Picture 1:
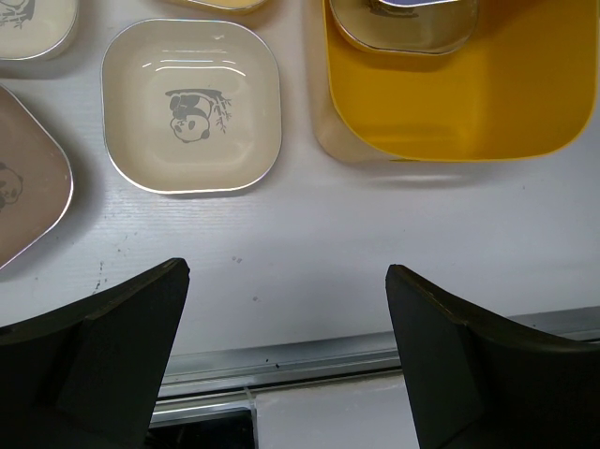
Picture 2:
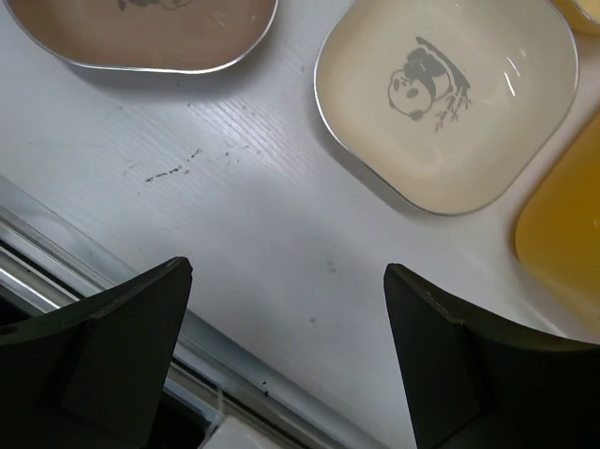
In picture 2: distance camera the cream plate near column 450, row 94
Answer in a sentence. The cream plate near column 450, row 94 is at a depth of 24.9cm.
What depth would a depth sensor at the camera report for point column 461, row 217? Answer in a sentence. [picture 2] Point column 461, row 217 has a depth from the camera of 26.2cm.
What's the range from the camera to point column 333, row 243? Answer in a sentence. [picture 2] Seen from the camera, point column 333, row 243 lies at a depth of 25.4cm.
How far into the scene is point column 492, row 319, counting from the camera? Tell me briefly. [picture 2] The depth of point column 492, row 319 is 8.8cm.
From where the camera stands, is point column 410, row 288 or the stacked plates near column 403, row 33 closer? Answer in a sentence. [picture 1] Point column 410, row 288 and the stacked plates near column 403, row 33 differ in depth, and the closer of them is point column 410, row 288.
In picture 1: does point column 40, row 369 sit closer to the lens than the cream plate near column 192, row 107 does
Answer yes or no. yes
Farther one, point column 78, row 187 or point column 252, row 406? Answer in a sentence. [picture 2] Between point column 78, row 187 and point column 252, row 406, the greater distance from the camera belongs to point column 252, row 406.
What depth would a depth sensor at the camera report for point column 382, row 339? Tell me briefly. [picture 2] Point column 382, row 339 lies at roughly 26.7cm from the camera.
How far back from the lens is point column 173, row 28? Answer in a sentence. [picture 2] The distance from the camera to point column 173, row 28 is 22.5cm.
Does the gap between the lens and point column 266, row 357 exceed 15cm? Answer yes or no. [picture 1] yes
